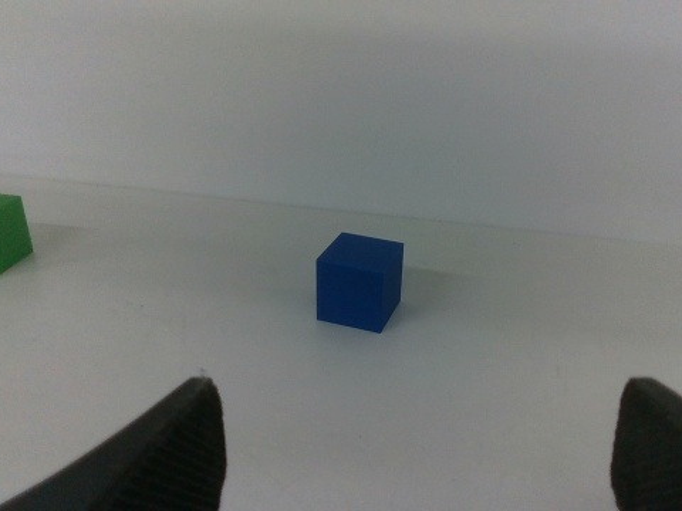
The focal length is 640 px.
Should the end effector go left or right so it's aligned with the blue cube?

To line up with the blue cube, the gripper must shift left.

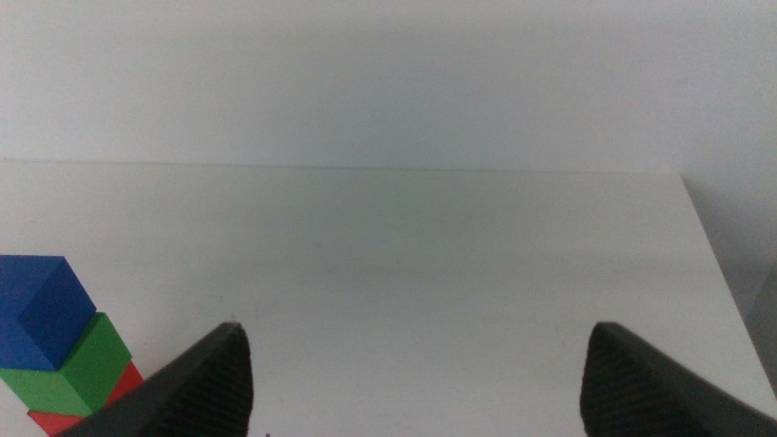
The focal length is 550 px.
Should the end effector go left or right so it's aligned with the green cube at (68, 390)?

To line up with the green cube at (68, 390), the gripper must shift left.

